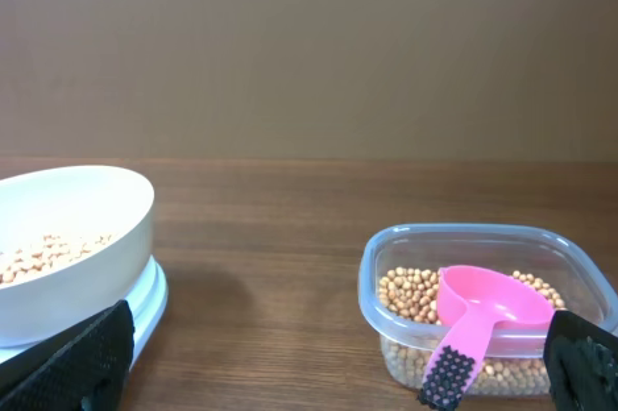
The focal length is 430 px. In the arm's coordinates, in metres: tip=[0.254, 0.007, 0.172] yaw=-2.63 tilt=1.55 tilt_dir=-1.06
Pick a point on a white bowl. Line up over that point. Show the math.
White bowl: at (83, 199)
Where the gripper would land: below the picture
Gap right in the picture ≈ -0.233 m
Gap up in the picture ≈ 0.258 m
Picture right, in the arm's axes = (cos(yaw), sin(yaw)) = (cos(-2.63), sin(-2.63)) = (-0.872, -0.490)
Picture up, in the arm's axes = (-sin(yaw), cos(yaw)) = (0.490, -0.872)
Move = gap right · picture right + gap up · picture up = -0.233 · (-0.872, -0.490) + 0.258 · (0.490, -0.872) = (0.330, -0.111) m
New position = tip + move = (0.254, 0.007) + (0.330, -0.111) = (0.584, -0.104) m
Length of the move = √(0.330² + (-0.111)²) = 0.348 m
Lined up before the move (within 0.02 m)? 0.348 ≥ 0.02, so no
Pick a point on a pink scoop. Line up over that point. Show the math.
Pink scoop: at (469, 285)
Where the gripper would land: below the picture
Gap right in the picture ≈ 0.091 m
Gap up in the picture ≈ 0.178 m
Picture right, in the arm's axes = (cos(yaw), sin(yaw)) = (cos(-2.63), sin(-2.63)) = (-0.872, -0.490)
Picture up, in the arm's axes = (-sin(yaw), cos(yaw)) = (0.490, -0.872)
Move = gap right · picture right + gap up · picture up = 0.091 · (-0.872, -0.490) + 0.178 · (0.490, -0.872) = (0.008, -0.200) m
New position = tip + move = (0.254, 0.007) + (0.008, -0.200) = (0.262, -0.193) m
Length of the move = √(0.008² + (-0.200)²) = 0.200 m
Lined up before the move (within 0.02 m)? 0.200 ≥ 0.02, so no
